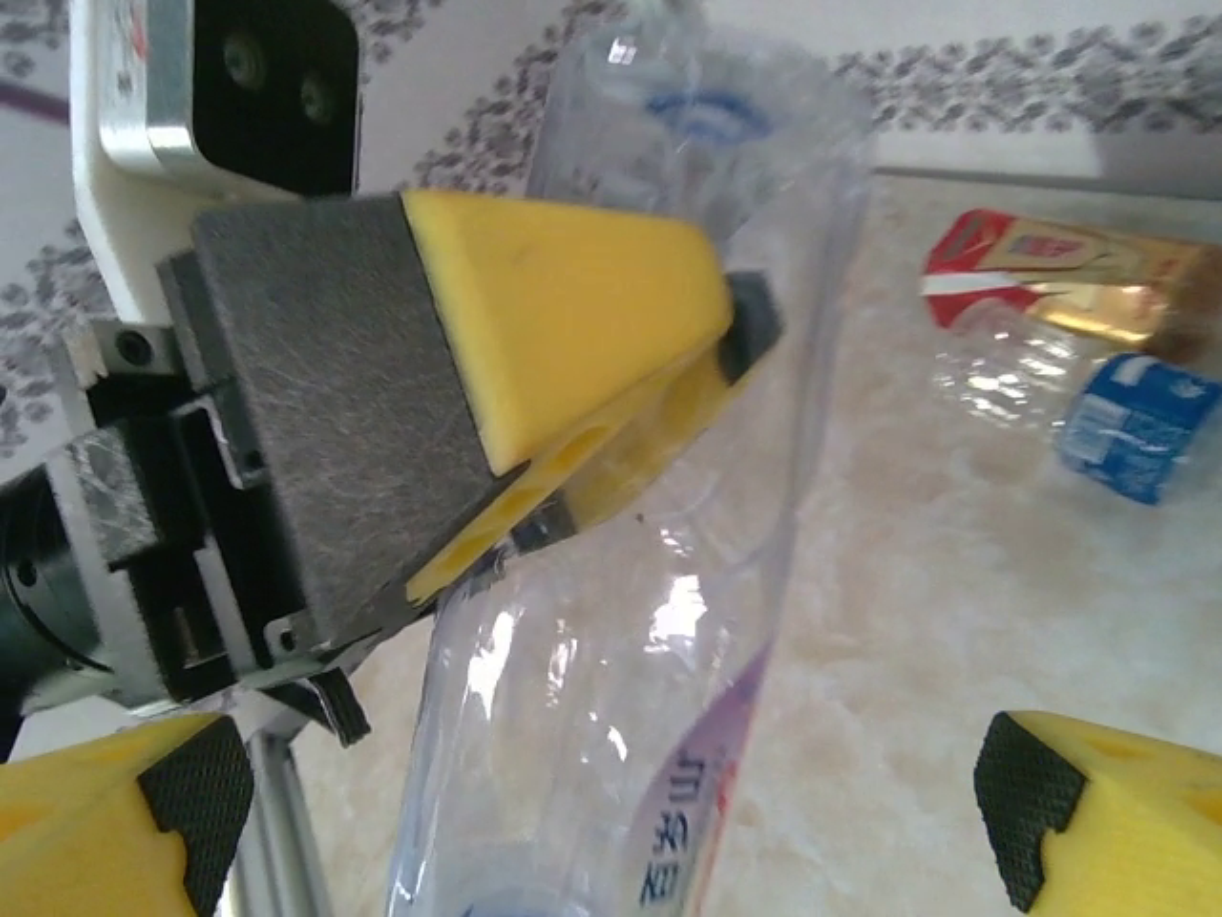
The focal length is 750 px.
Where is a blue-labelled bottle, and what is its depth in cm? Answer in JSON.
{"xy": [1140, 425], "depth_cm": 32.6}
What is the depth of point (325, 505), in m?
0.093
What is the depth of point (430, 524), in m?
0.089
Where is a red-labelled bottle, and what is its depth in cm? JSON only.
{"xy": [1032, 258], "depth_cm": 40.4}
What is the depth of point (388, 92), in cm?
56.7
